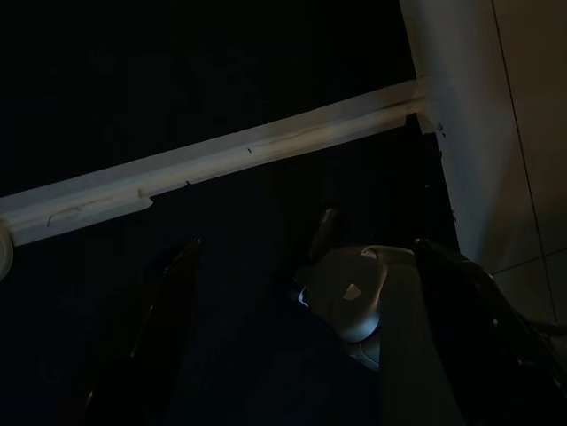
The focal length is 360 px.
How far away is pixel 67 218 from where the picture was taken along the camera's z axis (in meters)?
0.531

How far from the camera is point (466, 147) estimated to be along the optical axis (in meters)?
0.621

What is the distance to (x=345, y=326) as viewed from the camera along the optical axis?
0.298 meters

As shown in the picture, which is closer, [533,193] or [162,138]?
[162,138]

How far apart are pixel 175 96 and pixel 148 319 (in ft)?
1.721

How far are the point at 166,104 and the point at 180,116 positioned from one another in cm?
2.6

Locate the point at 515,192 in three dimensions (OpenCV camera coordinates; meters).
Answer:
(0.409, -0.036, 0.650)

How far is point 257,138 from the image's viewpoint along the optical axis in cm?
56.4

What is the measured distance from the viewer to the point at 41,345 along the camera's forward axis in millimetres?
547

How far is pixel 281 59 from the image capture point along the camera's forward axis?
0.556 meters

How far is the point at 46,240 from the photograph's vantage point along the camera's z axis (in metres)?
0.529

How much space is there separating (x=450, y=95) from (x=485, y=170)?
0.482ft

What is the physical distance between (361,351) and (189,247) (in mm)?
217

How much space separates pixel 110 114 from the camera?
20.78 inches

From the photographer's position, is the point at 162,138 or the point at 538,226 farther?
the point at 538,226

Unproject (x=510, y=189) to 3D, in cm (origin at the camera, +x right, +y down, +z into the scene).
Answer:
(40.0, -4.1, 64.7)

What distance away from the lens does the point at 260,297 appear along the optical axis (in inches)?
23.42

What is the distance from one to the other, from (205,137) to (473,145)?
0.450 m

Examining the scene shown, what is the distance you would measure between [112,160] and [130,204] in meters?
0.070

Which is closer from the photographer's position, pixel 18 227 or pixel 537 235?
pixel 18 227

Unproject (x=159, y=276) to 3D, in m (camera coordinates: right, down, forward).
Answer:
(-0.029, 0.015, 0.082)
